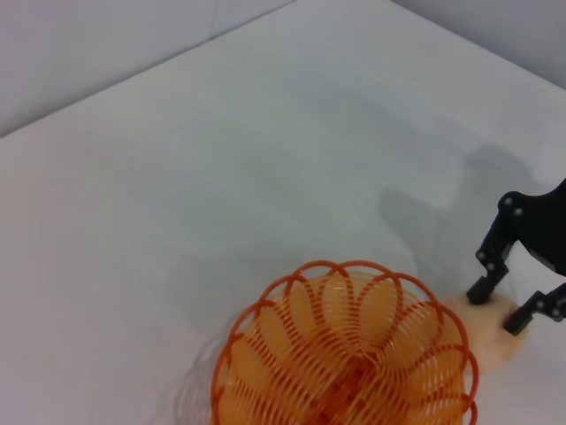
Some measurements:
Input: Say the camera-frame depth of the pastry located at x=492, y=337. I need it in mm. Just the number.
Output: 358
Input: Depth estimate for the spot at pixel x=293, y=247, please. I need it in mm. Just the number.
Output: 408
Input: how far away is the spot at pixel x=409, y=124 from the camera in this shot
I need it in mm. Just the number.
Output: 577
